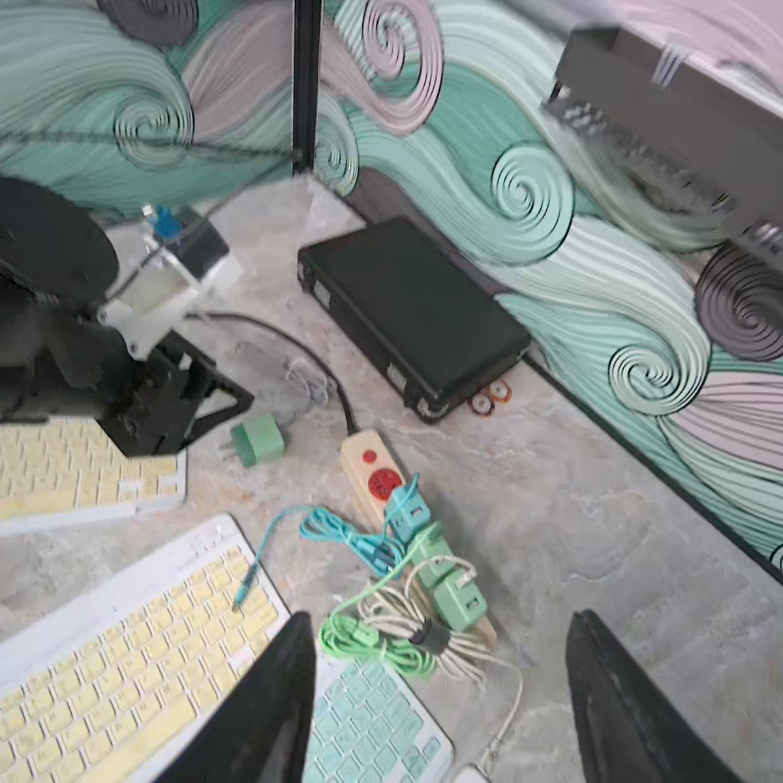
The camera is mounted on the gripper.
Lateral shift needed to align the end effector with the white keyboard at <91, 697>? Left: 10.4 inches
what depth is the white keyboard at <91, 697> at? 13.4 inches
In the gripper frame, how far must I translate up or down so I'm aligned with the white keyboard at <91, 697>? Down: 10.4 inches
